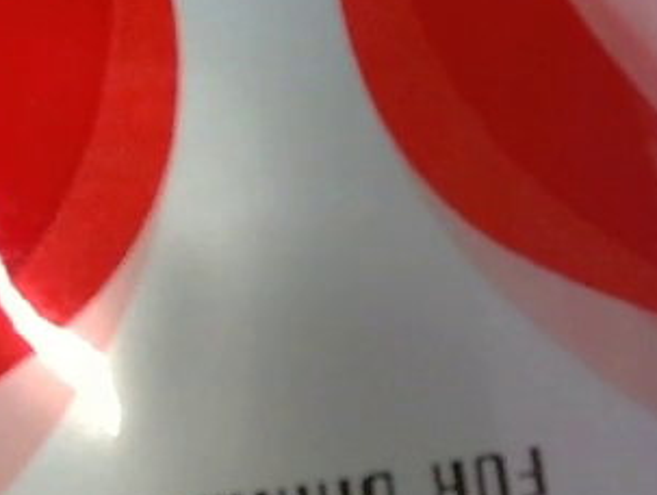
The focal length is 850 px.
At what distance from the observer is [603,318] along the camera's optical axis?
61 millimetres

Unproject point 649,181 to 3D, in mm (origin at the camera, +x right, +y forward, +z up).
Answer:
(25, 66, 5)

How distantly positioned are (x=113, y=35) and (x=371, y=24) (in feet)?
0.057

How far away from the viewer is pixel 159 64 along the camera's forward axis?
5.8cm

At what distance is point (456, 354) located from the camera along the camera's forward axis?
0.185ft

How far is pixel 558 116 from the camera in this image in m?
0.063

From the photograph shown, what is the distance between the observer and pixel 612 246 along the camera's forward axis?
6.2 cm

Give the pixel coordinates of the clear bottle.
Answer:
(285, 376)

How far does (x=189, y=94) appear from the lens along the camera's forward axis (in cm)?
5.7

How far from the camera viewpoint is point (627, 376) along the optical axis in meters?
0.060

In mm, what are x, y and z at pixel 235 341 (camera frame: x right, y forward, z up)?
(-6, 54, -6)

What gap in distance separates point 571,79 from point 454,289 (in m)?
0.019

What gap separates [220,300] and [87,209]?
0.011 m

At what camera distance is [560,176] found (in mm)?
62

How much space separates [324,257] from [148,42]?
0.061 ft
